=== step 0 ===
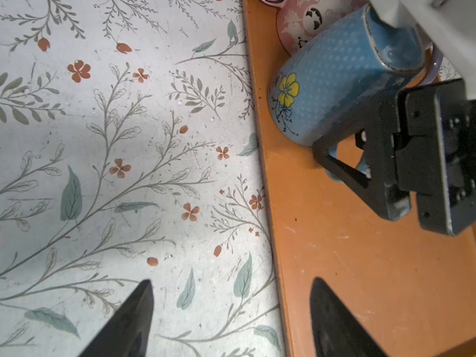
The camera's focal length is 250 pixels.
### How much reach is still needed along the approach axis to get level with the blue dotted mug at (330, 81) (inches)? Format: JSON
{"result_in": 4.6}

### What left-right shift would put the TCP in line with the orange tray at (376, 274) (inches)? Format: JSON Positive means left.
{"left_in": -5.5}

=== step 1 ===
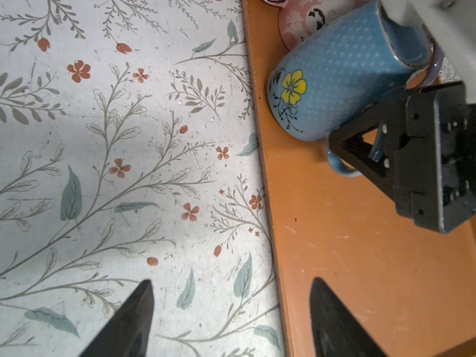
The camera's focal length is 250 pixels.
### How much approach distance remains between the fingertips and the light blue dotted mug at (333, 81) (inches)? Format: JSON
{"result_in": 4.7}

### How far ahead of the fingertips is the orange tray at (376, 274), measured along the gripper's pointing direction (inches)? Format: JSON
{"result_in": 3.9}

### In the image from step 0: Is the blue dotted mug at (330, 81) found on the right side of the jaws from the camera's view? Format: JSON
{"result": true}

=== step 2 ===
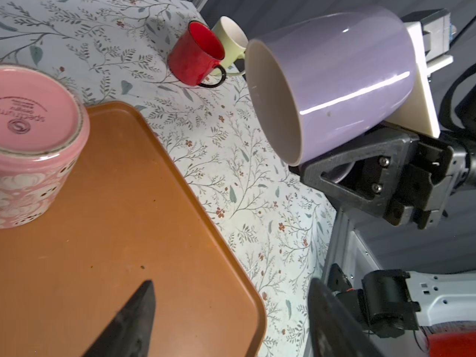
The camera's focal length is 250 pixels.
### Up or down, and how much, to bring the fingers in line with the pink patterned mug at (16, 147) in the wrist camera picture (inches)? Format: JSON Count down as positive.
{"down_in": -0.6}

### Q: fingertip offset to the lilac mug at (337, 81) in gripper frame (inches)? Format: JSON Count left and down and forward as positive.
{"left_in": -2.4, "down_in": -2.2, "forward_in": 3.1}

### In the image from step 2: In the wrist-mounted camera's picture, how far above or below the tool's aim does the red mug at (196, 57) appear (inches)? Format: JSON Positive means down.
{"down_in": -0.8}

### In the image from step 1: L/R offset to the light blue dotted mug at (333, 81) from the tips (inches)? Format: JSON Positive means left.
{"left_in": -3.0}

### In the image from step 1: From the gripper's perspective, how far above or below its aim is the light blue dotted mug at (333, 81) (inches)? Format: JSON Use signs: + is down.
{"down_in": -1.9}

